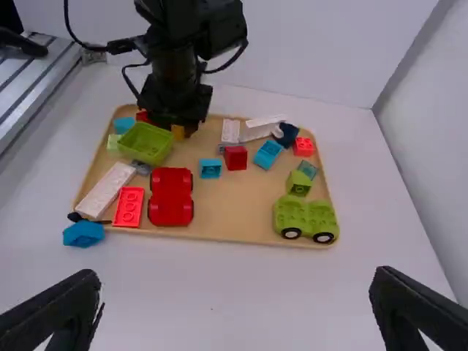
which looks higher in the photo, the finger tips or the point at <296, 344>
the finger tips

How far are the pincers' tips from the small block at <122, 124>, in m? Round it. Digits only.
0.43

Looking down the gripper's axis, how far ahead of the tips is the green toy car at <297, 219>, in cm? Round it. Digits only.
28

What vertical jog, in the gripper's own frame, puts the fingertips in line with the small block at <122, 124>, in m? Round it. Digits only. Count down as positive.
0.05

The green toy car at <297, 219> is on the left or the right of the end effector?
right

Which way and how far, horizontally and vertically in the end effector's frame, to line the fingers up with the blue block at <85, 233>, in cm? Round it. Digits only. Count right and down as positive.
[-18, 13]

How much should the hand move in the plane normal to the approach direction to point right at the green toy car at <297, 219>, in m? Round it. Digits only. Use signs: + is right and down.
[0.09, 0.16]

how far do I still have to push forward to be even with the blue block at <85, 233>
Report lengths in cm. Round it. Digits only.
21

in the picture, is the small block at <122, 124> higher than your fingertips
yes

